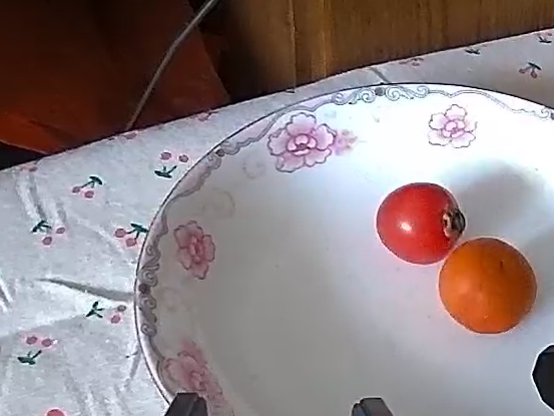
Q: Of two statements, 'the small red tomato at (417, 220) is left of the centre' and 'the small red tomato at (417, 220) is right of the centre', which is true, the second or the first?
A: the second
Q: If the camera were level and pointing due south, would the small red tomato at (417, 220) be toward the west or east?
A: west
